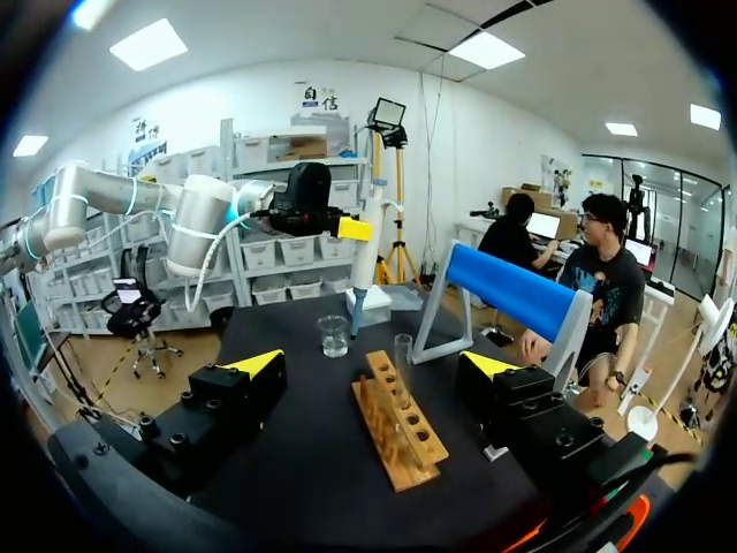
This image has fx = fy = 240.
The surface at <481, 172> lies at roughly 2.84 m from the camera.
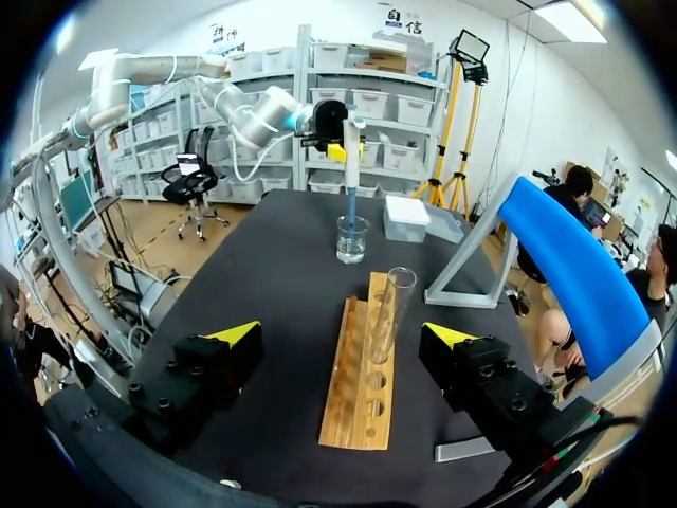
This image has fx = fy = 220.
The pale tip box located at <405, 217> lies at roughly 0.52 m from the camera.
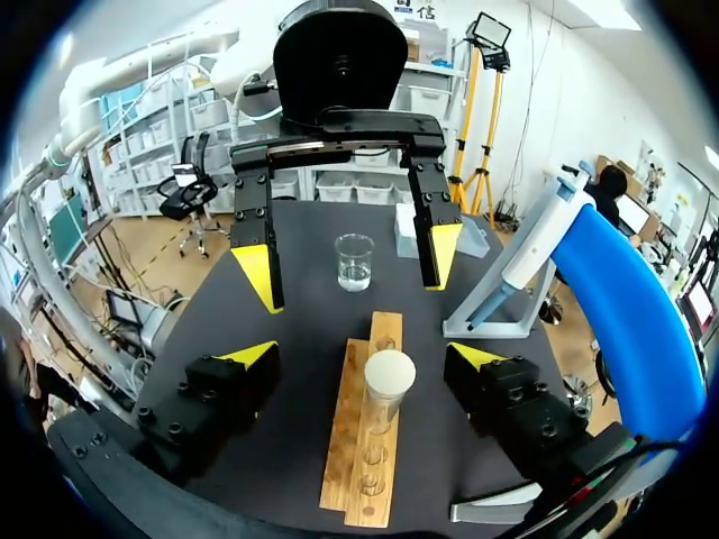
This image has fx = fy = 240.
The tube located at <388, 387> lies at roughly 0.09 m from the camera.
